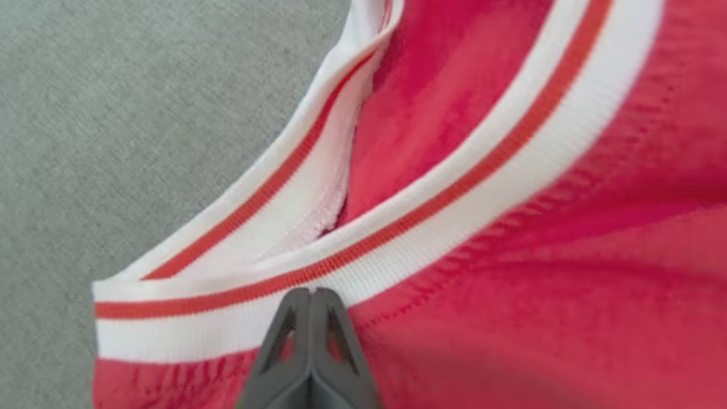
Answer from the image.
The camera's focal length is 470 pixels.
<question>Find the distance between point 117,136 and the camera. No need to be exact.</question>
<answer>About 15 cm</answer>
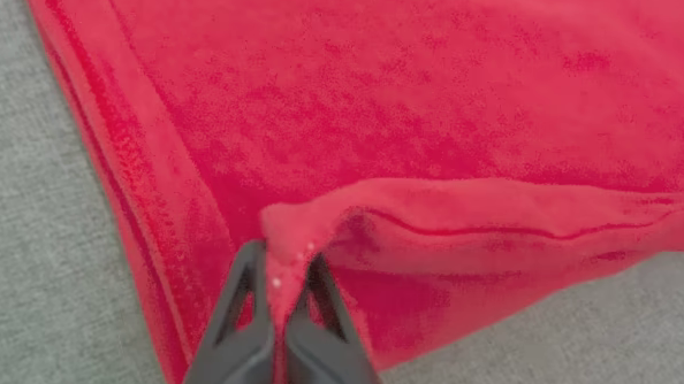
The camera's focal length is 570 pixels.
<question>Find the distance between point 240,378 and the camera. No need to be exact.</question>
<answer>About 7 cm</answer>
